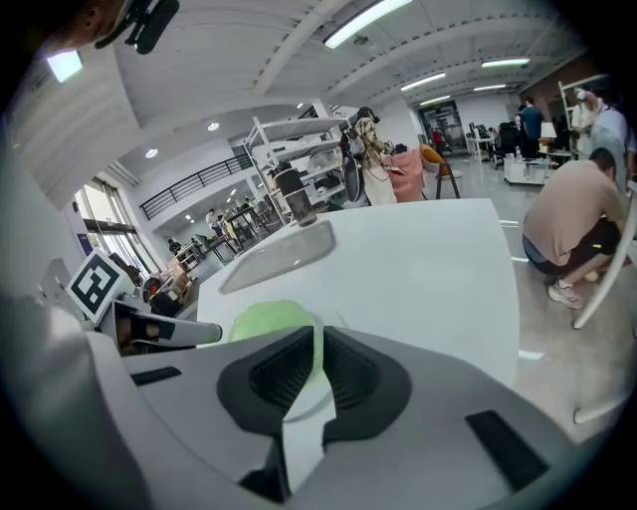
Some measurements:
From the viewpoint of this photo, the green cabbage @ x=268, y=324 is 13 centimeters away.
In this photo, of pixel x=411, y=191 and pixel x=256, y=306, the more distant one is pixel x=411, y=191.
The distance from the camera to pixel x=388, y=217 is 36 centimeters.
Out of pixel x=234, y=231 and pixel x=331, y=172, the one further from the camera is pixel x=331, y=172.
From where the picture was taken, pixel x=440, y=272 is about 16 centimeters away.
